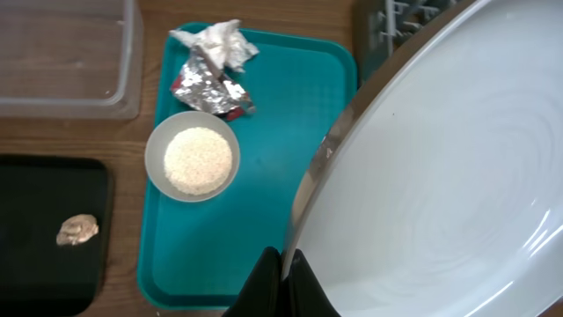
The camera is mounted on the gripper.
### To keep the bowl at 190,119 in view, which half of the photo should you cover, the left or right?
right

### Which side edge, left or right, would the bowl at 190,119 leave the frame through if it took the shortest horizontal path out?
left

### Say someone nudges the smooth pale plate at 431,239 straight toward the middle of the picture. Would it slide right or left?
left

